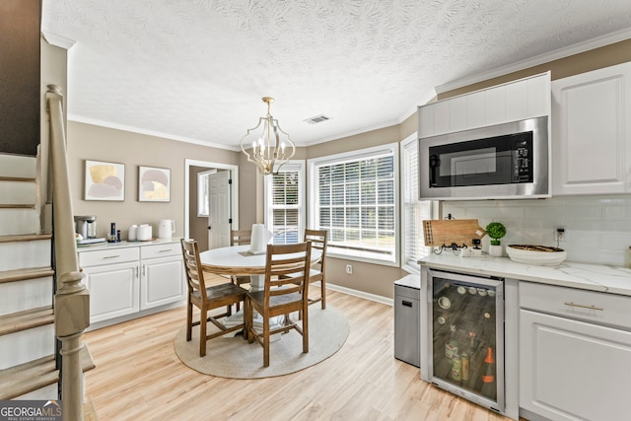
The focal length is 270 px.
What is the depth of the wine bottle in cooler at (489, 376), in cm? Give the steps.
Edges: (488, 347), (489, 397)
Real size ~ 33.6 cm
Size in pixels = sqrt((489 - 488)**2 + (397 - 347)**2) = 50 px
Depth = focal length * real size / size in pixels = 270 * 33.6 / 50 = 181.4 cm
